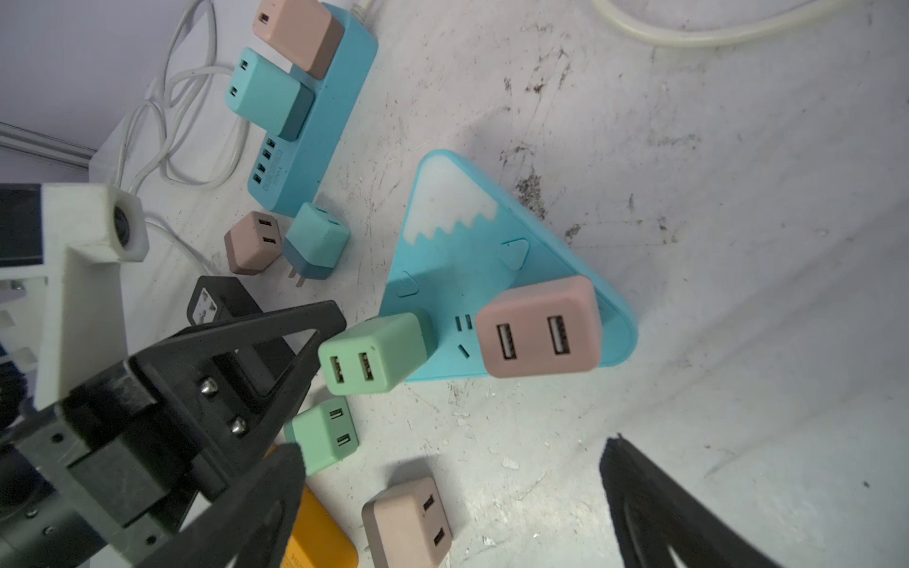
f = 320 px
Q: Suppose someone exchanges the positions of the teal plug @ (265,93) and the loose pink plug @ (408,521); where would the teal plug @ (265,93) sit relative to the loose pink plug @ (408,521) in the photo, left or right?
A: right
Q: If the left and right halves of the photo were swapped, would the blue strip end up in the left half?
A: no
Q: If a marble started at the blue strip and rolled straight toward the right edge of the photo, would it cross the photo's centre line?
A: yes
